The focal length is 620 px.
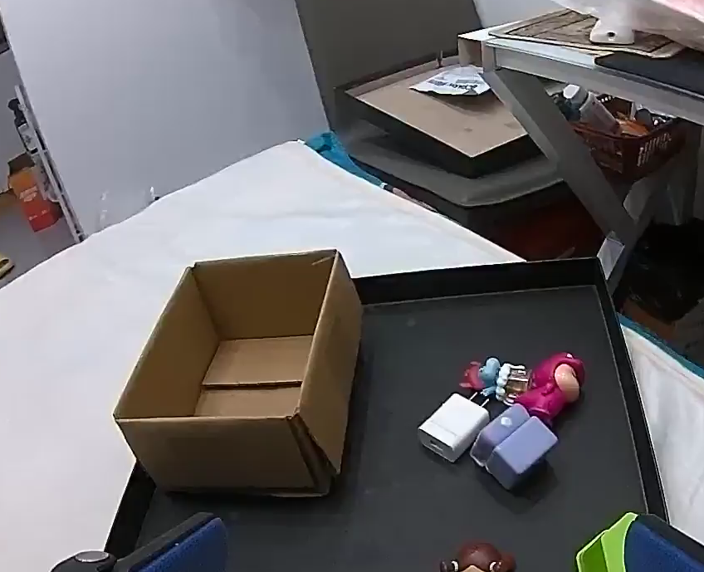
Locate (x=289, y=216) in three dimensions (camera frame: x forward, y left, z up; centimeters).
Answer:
(87.6, 8.9, 10.0)

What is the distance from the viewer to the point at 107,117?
70.13 inches

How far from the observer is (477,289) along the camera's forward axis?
0.62 metres

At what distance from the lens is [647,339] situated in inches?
21.01

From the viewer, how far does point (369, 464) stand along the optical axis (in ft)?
1.60

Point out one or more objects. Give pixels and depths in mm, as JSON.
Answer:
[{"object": "pink figurine", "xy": [556, 383], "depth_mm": 474}, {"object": "empty open cardboard box", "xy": [249, 374], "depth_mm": 591}, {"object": "white charger", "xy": [450, 426], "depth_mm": 478}, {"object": "green block", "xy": [606, 559], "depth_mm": 322}, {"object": "purple block", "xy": [515, 449], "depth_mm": 423}, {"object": "black tray", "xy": [390, 536], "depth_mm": 428}]

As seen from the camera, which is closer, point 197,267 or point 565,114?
point 197,267

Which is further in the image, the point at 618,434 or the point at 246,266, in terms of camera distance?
the point at 246,266

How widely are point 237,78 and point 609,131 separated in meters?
1.44

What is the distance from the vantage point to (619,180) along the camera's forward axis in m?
0.82

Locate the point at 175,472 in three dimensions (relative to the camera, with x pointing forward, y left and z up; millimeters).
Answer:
(470, 145, -146)

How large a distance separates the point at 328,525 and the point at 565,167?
571 millimetres

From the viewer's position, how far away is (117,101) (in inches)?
69.99

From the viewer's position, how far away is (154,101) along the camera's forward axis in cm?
183.3

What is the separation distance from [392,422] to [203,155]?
1650 mm

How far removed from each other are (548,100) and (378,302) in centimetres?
32.5

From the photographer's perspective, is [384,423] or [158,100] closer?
[384,423]

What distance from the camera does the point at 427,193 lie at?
0.91 meters
